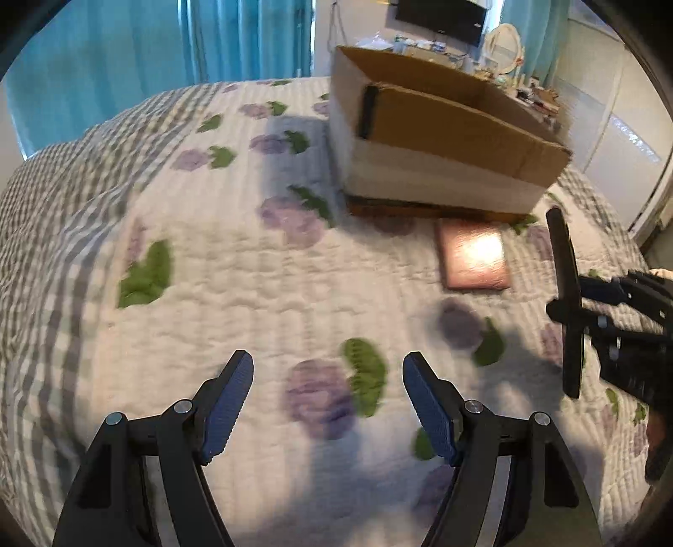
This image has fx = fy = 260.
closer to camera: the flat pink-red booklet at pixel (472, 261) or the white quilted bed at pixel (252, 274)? the white quilted bed
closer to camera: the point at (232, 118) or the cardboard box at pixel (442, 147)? the cardboard box at pixel (442, 147)
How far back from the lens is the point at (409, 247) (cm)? That's 20.3 centimeters.
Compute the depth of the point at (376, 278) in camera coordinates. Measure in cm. It's about 18.1 centimeters away.
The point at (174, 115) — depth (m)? 0.240 meters from the camera.
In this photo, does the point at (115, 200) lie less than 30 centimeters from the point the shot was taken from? Yep.
